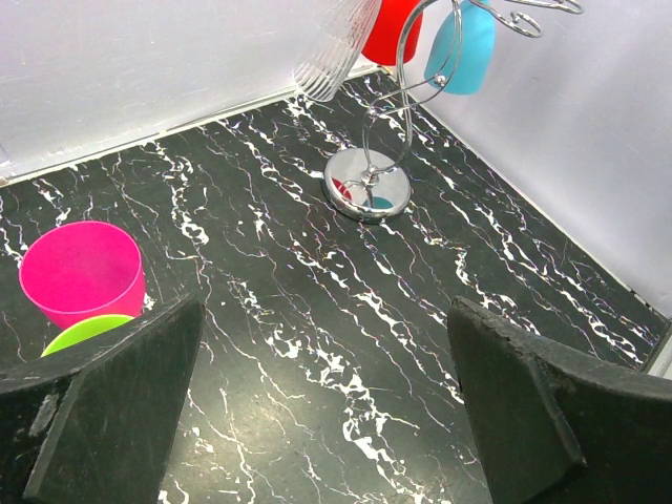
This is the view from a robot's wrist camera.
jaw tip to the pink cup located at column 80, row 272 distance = 30.6 centimeters
